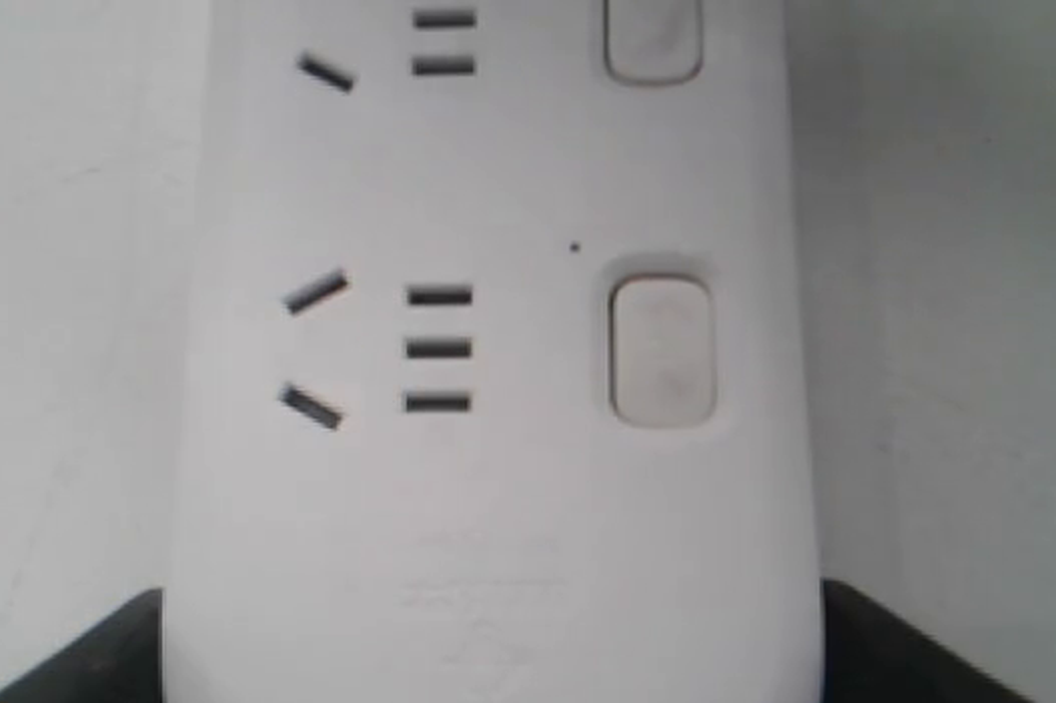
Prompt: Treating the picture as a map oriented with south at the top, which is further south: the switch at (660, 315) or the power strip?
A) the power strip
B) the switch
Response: B) the switch

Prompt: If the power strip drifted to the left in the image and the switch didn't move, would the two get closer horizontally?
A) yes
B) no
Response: B) no

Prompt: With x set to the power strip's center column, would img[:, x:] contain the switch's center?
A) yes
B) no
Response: A) yes

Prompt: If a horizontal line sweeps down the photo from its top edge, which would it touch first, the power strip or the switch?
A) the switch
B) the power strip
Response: A) the switch

